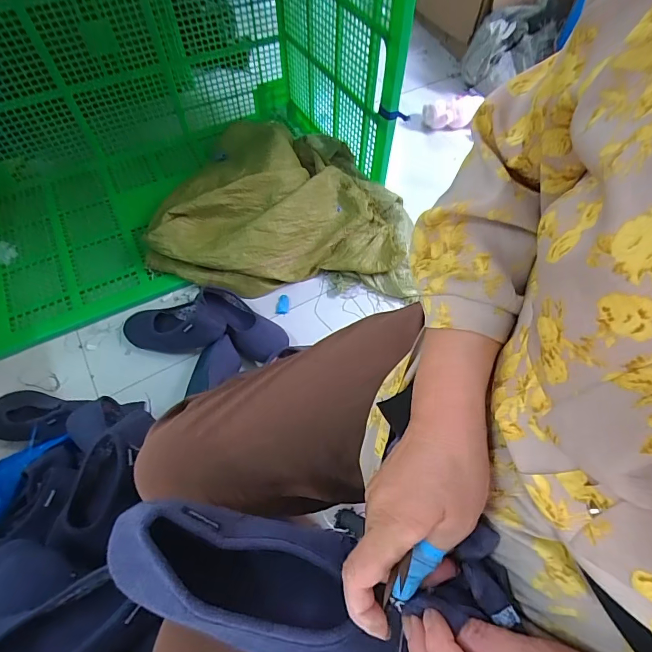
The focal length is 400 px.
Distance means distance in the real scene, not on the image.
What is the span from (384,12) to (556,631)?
1.007 metres

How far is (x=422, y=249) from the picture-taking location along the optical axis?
33.3 centimetres

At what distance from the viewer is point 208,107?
1.254 m

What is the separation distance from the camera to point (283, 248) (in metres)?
0.968

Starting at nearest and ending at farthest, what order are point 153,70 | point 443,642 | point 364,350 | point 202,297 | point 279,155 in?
point 443,642 < point 364,350 < point 202,297 < point 279,155 < point 153,70

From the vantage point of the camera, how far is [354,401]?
0.354 meters

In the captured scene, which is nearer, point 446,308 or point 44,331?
point 446,308

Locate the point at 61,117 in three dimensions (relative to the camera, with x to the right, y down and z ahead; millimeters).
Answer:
(-710, -560, 1067)

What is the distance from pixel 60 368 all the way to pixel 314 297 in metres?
0.598

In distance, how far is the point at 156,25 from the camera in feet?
3.434

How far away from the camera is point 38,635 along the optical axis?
0.399m

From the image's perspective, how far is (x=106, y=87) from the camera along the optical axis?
106.8 centimetres

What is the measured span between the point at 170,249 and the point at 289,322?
12.89 inches

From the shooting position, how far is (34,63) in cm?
96.1

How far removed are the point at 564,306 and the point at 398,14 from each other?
0.781 m

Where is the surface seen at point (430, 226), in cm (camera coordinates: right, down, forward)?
(8.2, -7.8, 31.2)

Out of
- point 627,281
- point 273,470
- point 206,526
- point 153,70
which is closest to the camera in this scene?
point 627,281

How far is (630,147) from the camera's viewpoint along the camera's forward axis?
0.519 feet

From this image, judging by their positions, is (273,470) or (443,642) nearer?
(443,642)

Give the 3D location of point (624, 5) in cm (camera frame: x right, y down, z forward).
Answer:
(13.1, -14.0, 17.4)

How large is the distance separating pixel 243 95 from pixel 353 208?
24.12 inches

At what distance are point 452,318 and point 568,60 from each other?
15.6 cm

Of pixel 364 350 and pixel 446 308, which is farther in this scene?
pixel 364 350
